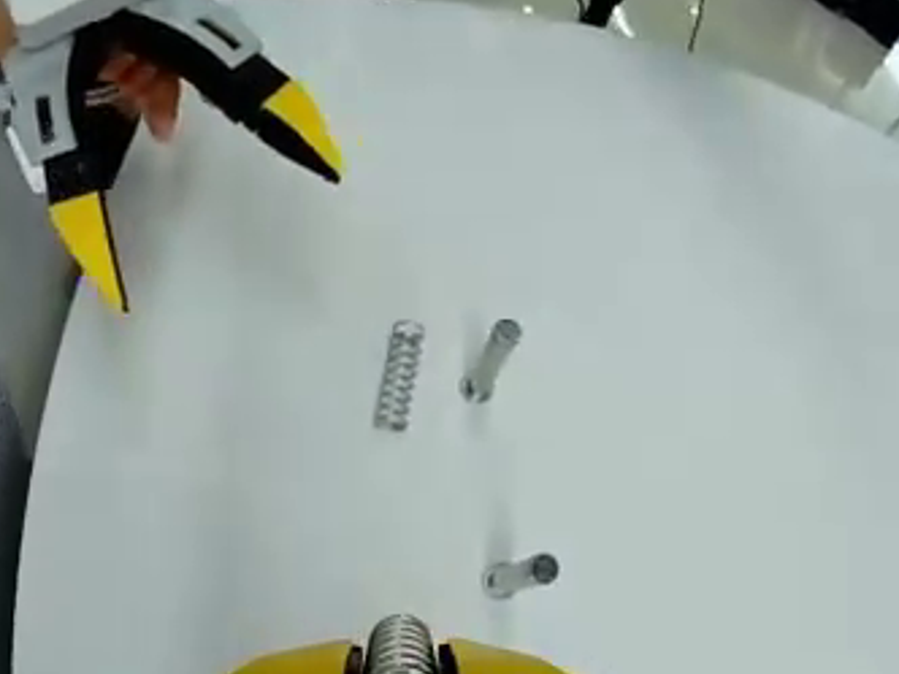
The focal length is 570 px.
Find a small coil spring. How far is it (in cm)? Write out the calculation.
Pixel: (407, 337)
Opposite edges: (388, 430), (410, 324)
Apparent size = sqrt((410 - 388)**2 + (430 - 324)**2) = 108 px
Actual size ~ 5.3 cm
Depth = focal length * actual size / apparent size = 570 * 5.3 / 108 = 28.0 cm
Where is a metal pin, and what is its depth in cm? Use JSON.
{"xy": [505, 337], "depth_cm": 22.2}
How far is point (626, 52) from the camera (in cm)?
41.8
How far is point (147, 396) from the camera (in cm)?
26.4
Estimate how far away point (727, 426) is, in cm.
27.9
